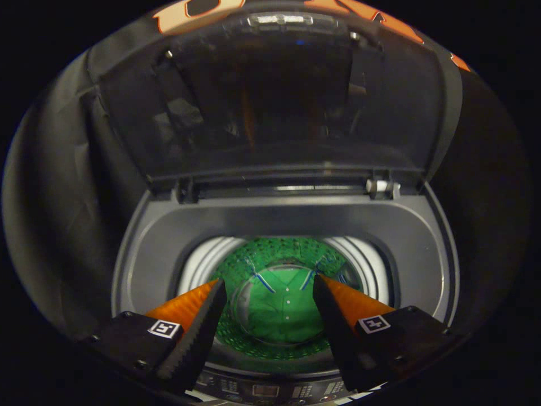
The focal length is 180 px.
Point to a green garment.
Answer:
[283,307]

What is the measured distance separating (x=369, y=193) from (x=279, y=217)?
96 mm

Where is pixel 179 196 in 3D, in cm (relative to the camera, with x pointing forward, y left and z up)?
(18.7, 10.0, 0.9)

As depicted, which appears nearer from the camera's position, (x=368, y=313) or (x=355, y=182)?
(x=368, y=313)

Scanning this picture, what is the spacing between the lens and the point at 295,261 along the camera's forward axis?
0.206 metres

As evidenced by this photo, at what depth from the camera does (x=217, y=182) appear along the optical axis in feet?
0.618

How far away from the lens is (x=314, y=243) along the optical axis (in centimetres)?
20.7

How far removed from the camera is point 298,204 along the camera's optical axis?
0.168m

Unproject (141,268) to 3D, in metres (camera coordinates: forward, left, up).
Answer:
(0.149, 0.137, -0.078)

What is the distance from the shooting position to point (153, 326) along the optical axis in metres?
0.056

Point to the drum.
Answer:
(364,262)

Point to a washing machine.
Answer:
(150,248)

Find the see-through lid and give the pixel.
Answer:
(269, 96)

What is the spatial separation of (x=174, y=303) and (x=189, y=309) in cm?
1.3

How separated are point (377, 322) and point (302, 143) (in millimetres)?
164

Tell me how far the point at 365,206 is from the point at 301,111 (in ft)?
0.377

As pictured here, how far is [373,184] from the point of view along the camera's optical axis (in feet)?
0.539

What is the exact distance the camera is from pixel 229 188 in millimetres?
188

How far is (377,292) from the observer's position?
0.530 feet

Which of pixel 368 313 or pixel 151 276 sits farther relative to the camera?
pixel 151 276

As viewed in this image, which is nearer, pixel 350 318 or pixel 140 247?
pixel 350 318
